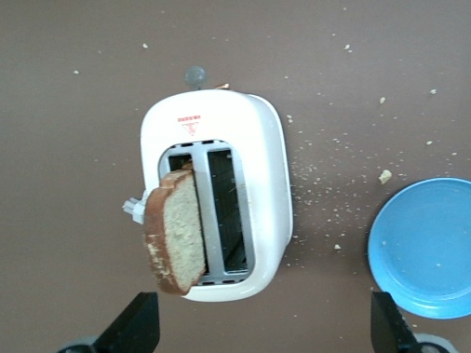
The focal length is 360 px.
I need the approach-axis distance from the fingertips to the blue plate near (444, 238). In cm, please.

approximately 33.2 cm

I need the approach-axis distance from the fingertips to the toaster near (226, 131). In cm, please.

approximately 19.7 cm

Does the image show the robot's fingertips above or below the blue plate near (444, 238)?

below

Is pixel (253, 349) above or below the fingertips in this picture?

below

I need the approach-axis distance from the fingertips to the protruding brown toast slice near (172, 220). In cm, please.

approximately 15.2 cm

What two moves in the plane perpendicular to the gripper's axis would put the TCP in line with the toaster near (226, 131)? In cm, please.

left 5.1 cm, then up 7.6 cm

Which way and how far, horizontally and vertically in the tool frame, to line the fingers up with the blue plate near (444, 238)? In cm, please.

right 22.7 cm, then down 7.3 cm

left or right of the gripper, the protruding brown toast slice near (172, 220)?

left

